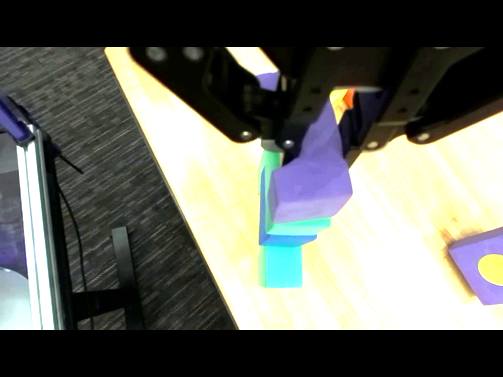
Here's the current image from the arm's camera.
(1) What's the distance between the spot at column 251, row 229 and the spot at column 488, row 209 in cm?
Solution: 27.2 cm.
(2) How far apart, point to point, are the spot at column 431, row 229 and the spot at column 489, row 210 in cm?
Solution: 7.4 cm.
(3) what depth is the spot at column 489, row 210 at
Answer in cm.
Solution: 33.1 cm.
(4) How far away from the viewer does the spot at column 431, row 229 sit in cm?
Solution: 32.4 cm.
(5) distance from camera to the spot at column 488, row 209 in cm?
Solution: 33.1 cm.
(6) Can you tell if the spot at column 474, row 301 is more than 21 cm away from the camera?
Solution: Yep.
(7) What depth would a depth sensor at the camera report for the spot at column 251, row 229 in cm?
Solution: 31.5 cm.
